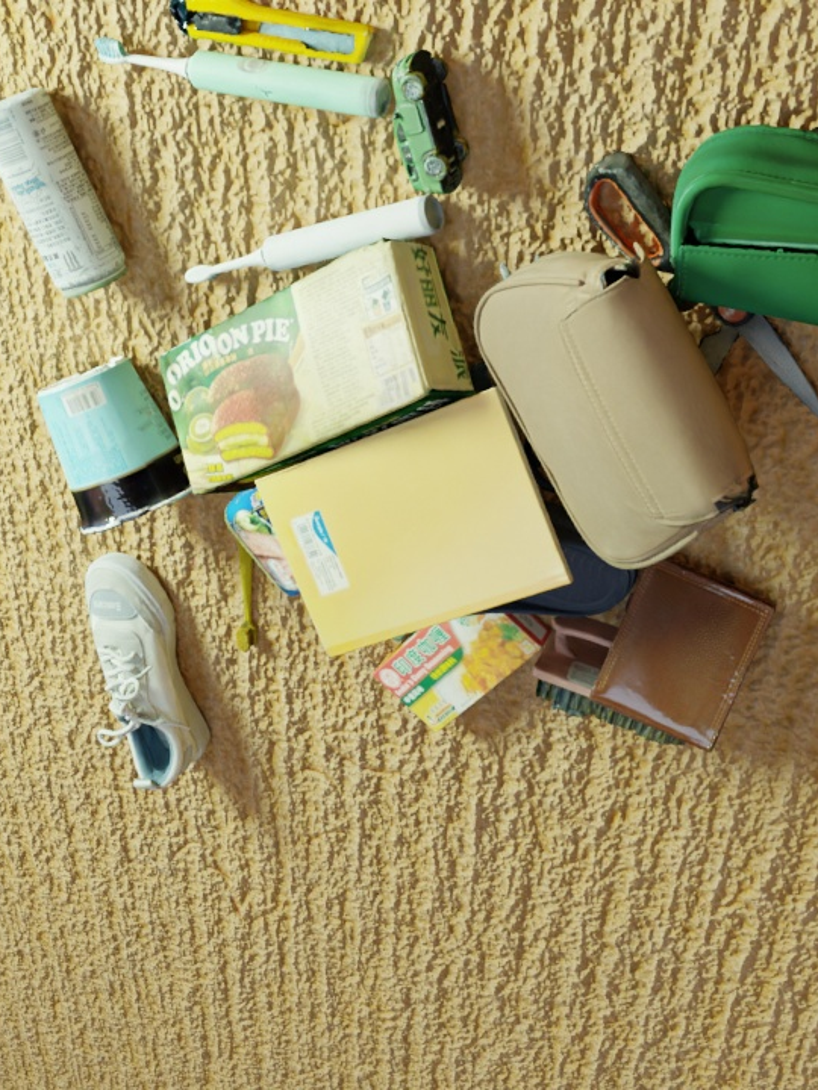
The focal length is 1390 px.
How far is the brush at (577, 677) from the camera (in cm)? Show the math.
Edge pixels: (536, 694), (682, 740)
Real span parallel to the image plane ≈ 11.9 cm
Span in pixels = √((682 - 536)² + (740 - 694)²) = 153 px
Distance from the camera = focal length · real span / span in pixels = 1390 · 11.9 / 153 = 108.1 cm
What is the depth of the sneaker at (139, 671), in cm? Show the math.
Edge pixels: (102, 555), (169, 785)
Real span parallel to the image plane ≈ 22.4 cm
Span in pixels = √((169 - 102)² + (785 - 555)²) = 240 px
Distance from the camera = focal length · real span / span in pixels = 1390 · 22.4 / 240 = 129.7 cm
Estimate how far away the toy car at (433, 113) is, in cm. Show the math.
Edge pixels: (408, 54), (444, 194)
Real span parallel to the image plane ≈ 9.3 cm
Span in pixels = √((444 - 408)² + (194 - 54)²) = 145 px
Distance from the camera = focal length · real span / span in pixels = 1390 · 9.3 / 145 = 89.2 cm
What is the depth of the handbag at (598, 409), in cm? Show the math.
Edge pixels: (535, 260), (690, 541)
Real span parallel to the image plane ≈ 20.1 cm
Span in pixels = √((690 - 535)² + (541 - 260)²) = 321 px
Distance from the camera = focal length · real span / span in pixels = 1390 · 20.1 / 321 = 87.0 cm
